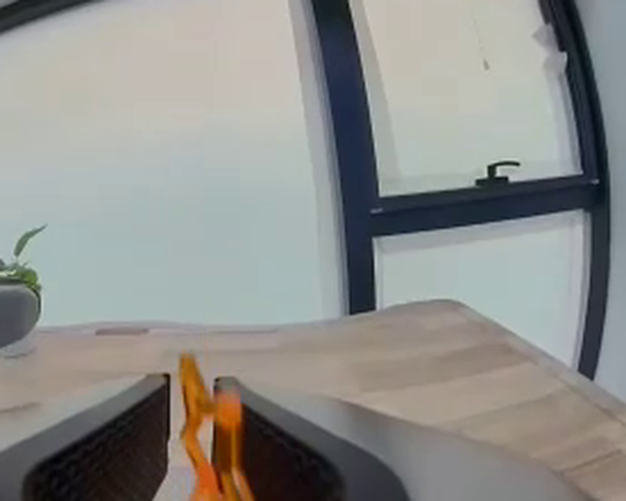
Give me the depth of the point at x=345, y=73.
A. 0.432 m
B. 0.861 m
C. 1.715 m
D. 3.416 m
B. 0.861 m
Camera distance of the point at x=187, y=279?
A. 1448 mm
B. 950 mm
B. 950 mm
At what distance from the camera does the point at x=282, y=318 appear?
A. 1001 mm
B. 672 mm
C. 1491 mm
A. 1001 mm
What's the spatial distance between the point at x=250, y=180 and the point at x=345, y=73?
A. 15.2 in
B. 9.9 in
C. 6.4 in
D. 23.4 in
A. 15.2 in
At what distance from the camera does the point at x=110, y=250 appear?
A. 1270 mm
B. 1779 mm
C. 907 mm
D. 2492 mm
C. 907 mm
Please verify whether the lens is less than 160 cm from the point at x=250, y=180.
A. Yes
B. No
A. Yes
